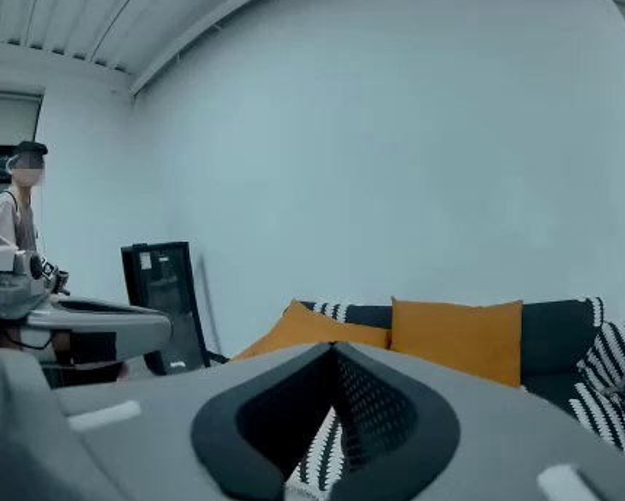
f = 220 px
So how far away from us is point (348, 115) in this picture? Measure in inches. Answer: 37.3 in
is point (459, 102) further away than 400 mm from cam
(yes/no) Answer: yes
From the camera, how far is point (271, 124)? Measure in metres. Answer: 1.148 m
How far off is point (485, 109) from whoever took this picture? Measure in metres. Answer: 0.662 m
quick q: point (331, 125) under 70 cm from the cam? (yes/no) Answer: no
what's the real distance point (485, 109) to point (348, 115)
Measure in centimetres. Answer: 62.6 cm
